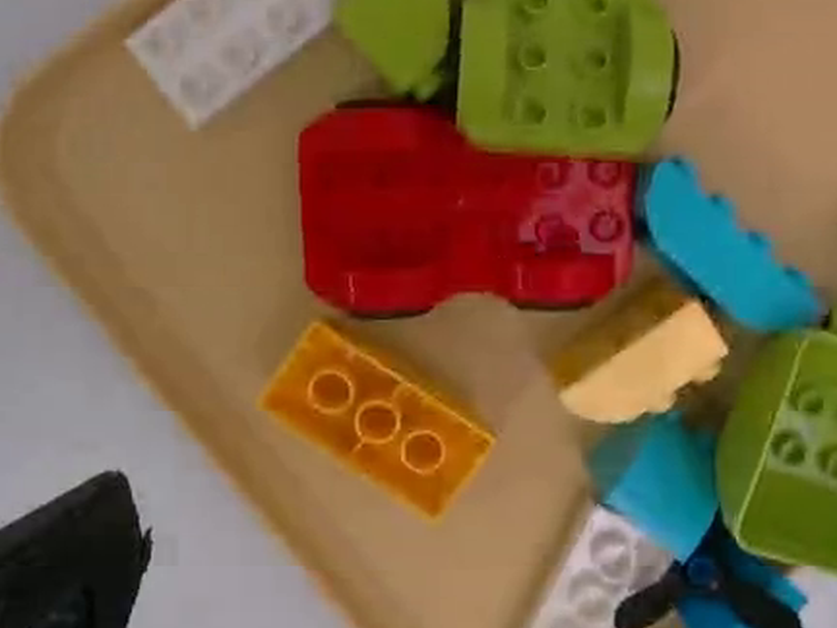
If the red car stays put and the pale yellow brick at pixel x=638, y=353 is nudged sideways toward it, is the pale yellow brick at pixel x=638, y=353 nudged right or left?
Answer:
Left.
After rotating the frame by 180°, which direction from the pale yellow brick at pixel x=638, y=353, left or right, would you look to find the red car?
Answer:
Right.
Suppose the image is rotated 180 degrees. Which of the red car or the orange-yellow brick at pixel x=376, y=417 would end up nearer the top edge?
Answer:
The orange-yellow brick.
